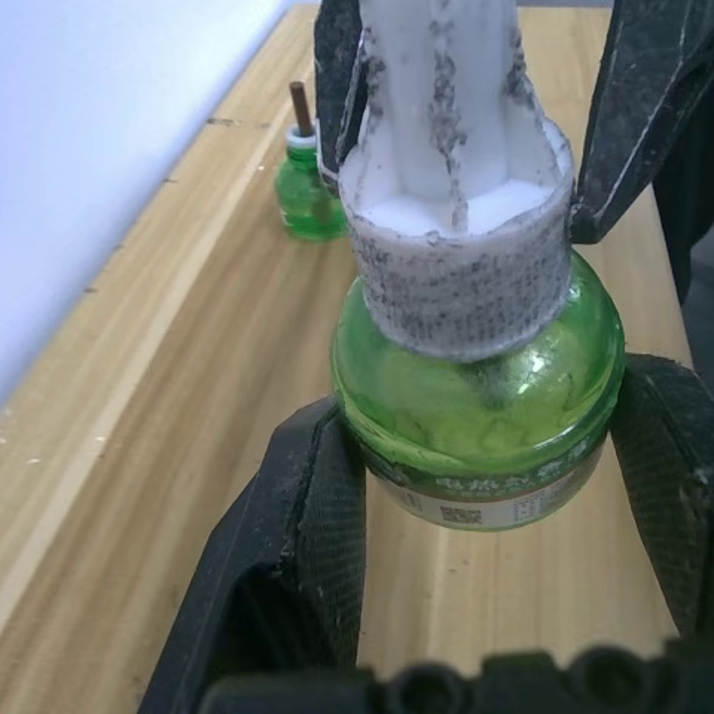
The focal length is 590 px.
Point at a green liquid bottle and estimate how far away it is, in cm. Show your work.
Location: (482, 445)
Edge pixels: (345, 413), (619, 381)
Apparent span = √((619 − 345)² + (413 − 381)²) = 276 px
Real span ≈ 3.8 cm
Depth = focal length × real span / apparent span = 590 × 3.8 / 276 = 8.1 cm
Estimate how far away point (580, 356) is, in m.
0.076
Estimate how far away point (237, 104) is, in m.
0.396
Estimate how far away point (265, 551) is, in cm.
6.3
